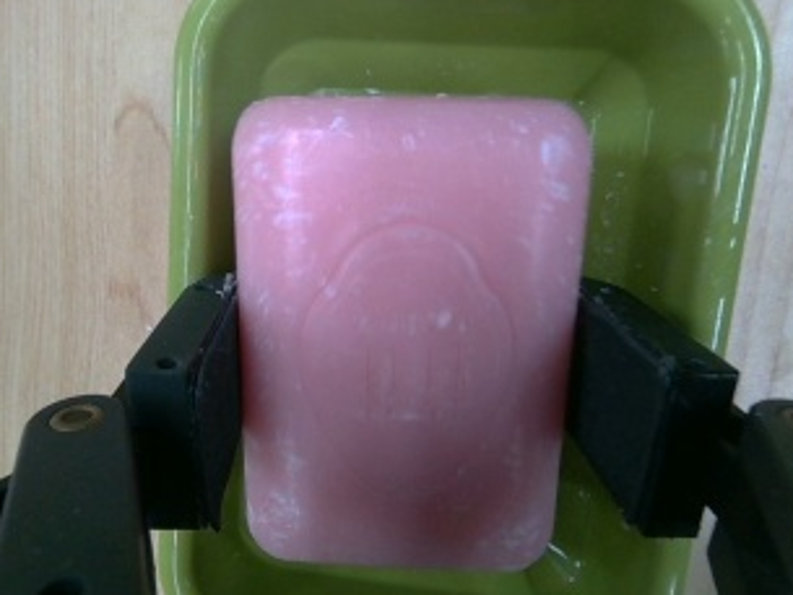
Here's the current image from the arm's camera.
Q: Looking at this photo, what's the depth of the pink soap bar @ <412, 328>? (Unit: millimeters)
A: About 76 mm
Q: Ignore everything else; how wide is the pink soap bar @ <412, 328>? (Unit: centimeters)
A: About 4.7 cm
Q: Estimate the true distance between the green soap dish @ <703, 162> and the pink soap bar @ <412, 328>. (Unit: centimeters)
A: About 5.5 cm
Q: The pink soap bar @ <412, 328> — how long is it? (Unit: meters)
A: About 0.068 m
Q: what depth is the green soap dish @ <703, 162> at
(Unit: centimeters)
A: About 8.8 cm
